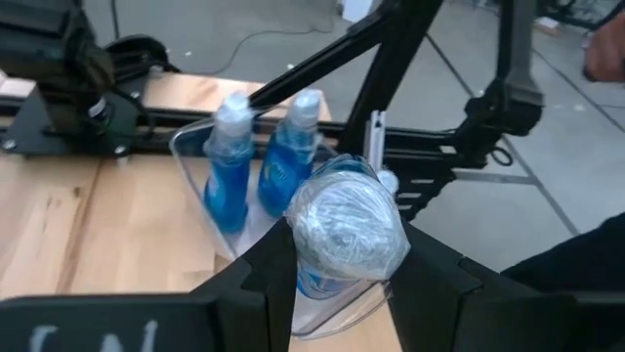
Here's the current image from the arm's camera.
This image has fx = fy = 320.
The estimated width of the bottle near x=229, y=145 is 0.04 m.
